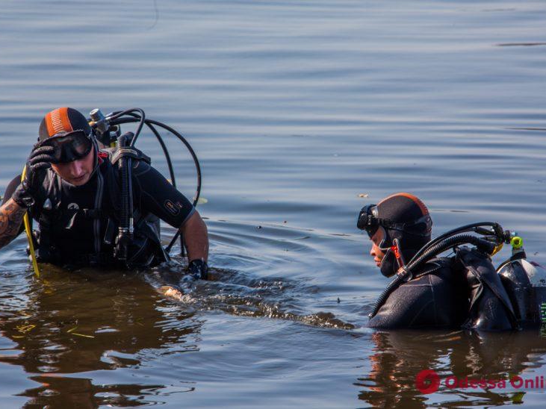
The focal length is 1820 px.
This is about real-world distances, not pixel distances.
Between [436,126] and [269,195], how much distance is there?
5.15 metres

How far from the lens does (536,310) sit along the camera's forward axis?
31.4 feet

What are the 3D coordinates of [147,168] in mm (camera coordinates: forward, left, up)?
(11890, 821, 237)

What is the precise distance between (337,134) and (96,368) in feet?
39.9

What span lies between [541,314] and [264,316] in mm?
2053

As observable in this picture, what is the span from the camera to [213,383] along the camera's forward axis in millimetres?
8875

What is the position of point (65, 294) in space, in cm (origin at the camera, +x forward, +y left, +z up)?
(1182, 135, -59)

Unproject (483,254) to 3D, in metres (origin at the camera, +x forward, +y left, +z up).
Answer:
(9.41, -1.09, -0.26)

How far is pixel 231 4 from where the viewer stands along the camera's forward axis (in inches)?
1670

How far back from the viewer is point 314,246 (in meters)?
14.6

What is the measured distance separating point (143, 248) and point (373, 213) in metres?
2.62

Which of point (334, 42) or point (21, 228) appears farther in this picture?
point (334, 42)

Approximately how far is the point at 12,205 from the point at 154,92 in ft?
43.2

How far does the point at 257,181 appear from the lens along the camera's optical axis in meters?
17.8

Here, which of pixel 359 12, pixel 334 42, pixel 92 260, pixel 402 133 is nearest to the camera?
pixel 92 260

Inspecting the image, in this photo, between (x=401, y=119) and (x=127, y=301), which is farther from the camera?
(x=401, y=119)

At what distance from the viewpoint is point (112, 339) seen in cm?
1013

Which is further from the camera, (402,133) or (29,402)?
(402,133)

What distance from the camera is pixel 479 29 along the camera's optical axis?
36001mm

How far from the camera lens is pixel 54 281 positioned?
40.4 feet

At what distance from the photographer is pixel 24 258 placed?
13656mm

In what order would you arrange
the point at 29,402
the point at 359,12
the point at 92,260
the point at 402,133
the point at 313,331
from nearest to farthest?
the point at 29,402, the point at 313,331, the point at 92,260, the point at 402,133, the point at 359,12

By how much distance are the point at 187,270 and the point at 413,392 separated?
3860mm
